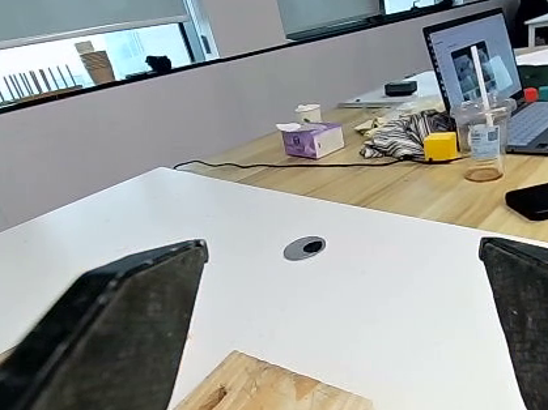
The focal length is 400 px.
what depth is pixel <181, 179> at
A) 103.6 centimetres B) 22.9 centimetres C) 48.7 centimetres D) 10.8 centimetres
A)
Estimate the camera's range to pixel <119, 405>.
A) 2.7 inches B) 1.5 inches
A)
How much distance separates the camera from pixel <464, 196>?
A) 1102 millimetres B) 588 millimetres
B)
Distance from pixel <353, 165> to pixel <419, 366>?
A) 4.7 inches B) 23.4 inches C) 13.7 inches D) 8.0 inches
B)
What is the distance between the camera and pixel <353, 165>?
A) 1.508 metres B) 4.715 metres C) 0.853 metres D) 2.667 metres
C)
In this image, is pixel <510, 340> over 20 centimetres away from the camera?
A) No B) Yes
A)
